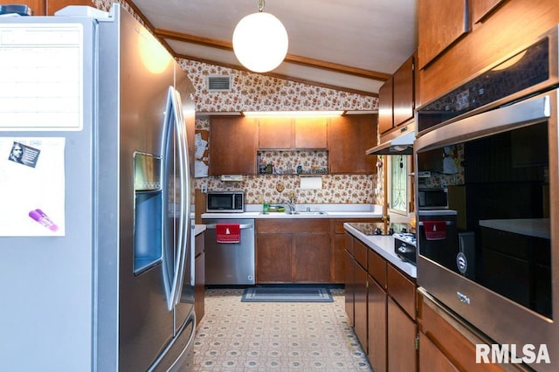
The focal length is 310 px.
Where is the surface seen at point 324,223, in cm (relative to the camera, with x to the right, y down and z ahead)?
(58, 49, 403)

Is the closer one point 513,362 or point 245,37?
point 513,362

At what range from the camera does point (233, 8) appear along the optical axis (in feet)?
9.02

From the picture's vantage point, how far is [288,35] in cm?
297

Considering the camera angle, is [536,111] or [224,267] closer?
[536,111]

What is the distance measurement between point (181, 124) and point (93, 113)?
0.41 metres

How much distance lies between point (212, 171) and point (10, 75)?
3.45 meters

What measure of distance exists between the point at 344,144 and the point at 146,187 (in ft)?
11.7

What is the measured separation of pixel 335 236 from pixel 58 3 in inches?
135

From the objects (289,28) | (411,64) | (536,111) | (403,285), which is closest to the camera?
(536,111)

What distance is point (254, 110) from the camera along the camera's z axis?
13.7 feet

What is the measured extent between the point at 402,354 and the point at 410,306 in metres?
0.29

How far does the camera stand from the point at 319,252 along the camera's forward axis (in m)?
4.01

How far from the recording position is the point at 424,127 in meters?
1.19

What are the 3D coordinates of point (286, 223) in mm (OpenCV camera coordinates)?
(95, 487, 4035)

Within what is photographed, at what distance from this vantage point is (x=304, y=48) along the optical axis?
319 centimetres

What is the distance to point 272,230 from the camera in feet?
13.2

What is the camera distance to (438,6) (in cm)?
110

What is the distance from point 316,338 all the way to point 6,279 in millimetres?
2361

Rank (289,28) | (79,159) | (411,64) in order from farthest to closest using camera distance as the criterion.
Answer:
1. (289,28)
2. (411,64)
3. (79,159)

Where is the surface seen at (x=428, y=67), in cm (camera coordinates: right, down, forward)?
(57, -45, 120)

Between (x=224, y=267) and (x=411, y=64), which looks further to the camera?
(x=224, y=267)

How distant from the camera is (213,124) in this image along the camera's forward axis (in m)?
4.32
